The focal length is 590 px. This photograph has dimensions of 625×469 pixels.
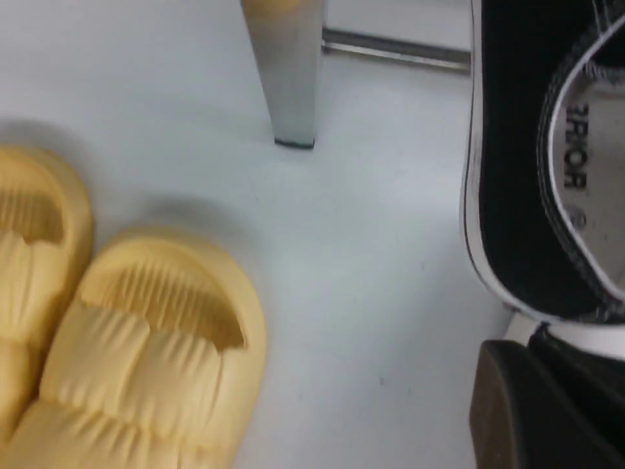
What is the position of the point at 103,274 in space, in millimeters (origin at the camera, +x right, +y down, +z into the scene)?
(-106, 20, 294)

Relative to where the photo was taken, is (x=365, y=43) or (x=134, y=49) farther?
(x=134, y=49)

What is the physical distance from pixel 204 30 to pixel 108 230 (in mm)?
121

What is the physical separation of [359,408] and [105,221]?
0.169 metres

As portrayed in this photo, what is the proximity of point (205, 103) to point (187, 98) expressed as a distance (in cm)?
1.0

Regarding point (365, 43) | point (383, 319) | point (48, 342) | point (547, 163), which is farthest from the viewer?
point (383, 319)

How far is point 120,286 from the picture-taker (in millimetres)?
298

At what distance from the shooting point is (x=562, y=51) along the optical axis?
0.582 ft

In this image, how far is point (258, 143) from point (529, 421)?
0.814ft

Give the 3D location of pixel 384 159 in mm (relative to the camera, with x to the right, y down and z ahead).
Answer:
(39, -40, 318)

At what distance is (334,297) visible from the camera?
0.315m

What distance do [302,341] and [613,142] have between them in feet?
0.574

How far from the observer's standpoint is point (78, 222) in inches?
11.77

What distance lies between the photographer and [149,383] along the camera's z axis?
25.9 cm

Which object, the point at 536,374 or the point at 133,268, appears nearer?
the point at 536,374

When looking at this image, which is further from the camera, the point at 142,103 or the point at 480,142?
the point at 142,103

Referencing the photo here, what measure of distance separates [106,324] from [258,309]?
7.3 centimetres

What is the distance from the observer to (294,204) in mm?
317

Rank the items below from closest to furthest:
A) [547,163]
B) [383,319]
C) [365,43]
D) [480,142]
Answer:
[547,163], [480,142], [365,43], [383,319]

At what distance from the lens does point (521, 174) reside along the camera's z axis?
0.189 meters

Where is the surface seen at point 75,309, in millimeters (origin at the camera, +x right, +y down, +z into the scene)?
(-112, 35, 276)

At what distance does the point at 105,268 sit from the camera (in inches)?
11.53

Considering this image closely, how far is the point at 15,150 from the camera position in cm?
29.4
